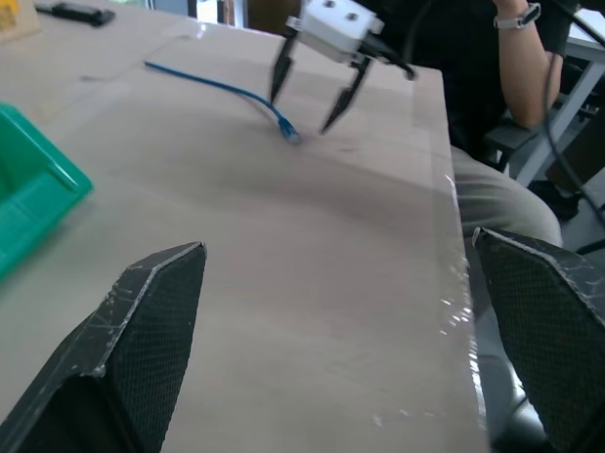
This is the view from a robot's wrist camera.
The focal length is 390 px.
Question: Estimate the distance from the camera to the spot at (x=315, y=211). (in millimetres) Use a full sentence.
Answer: The spot at (x=315, y=211) appears at a camera distance of 304 mm.

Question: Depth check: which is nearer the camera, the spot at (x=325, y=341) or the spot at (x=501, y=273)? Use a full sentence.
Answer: Between the spot at (x=325, y=341) and the spot at (x=501, y=273), the one that comes first in depth is the spot at (x=501, y=273).

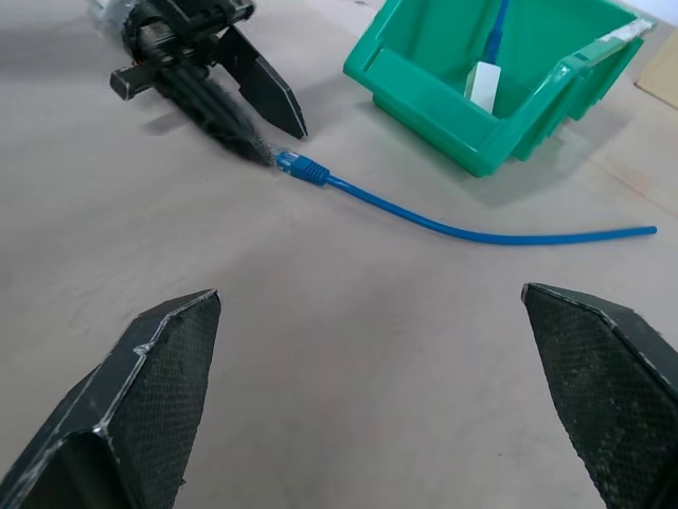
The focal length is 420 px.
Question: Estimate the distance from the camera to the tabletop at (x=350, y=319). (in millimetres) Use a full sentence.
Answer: The tabletop at (x=350, y=319) appears at a camera distance of 182 mm.

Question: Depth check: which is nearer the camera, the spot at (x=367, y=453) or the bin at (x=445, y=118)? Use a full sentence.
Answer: Between the spot at (x=367, y=453) and the bin at (x=445, y=118), the one that comes first in depth is the spot at (x=367, y=453).

